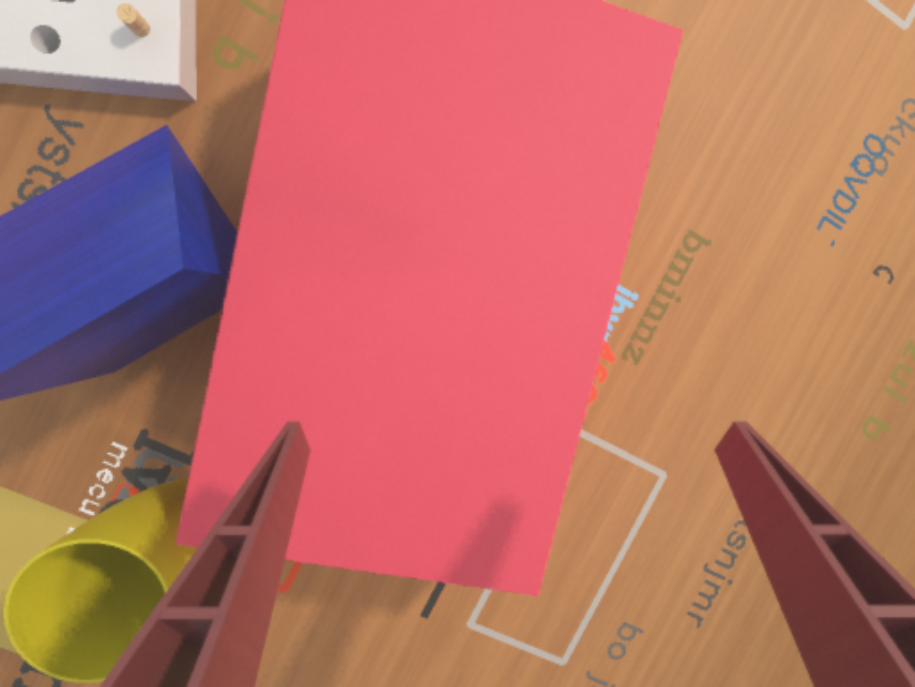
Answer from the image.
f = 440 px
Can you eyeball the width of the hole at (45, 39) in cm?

1 cm

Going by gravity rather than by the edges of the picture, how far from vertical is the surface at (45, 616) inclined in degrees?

1 deg

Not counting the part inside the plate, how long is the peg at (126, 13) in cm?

1 cm

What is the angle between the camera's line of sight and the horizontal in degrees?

81 deg

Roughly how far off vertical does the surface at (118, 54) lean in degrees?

90 deg

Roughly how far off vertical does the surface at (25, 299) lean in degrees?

43 deg

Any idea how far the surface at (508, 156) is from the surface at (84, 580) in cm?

22 cm

